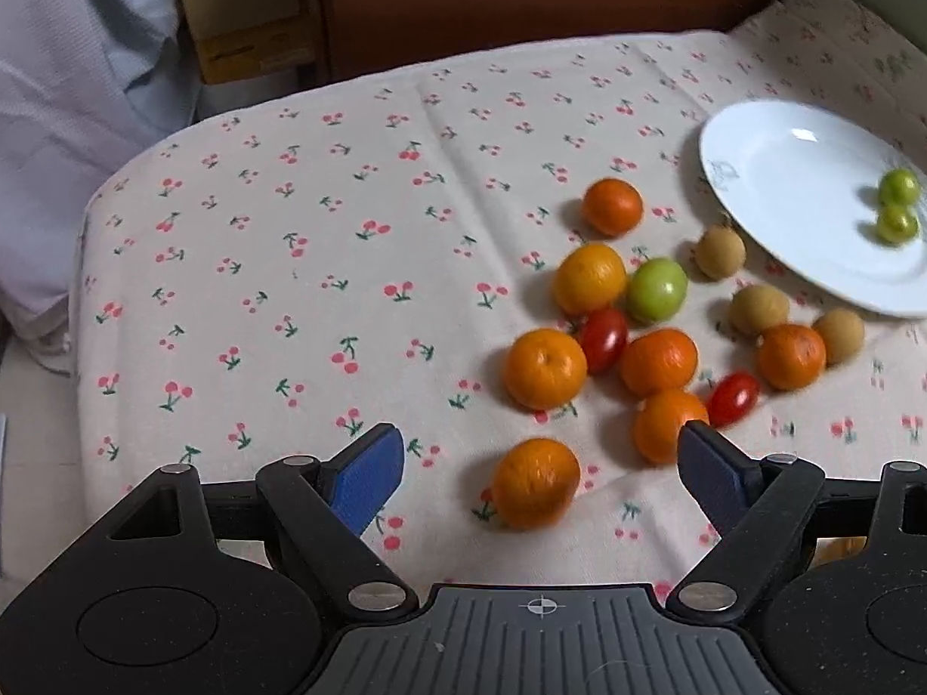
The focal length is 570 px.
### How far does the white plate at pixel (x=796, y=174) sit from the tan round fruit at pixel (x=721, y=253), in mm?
About 128 millimetres

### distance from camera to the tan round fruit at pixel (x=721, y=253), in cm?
About 27.5 centimetres

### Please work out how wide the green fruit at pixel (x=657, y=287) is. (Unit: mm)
About 27 millimetres

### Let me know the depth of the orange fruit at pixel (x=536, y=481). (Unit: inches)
About 7.2 inches

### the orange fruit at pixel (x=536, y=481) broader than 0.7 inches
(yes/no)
Yes

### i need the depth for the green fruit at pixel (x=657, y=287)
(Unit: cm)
About 25.2 centimetres

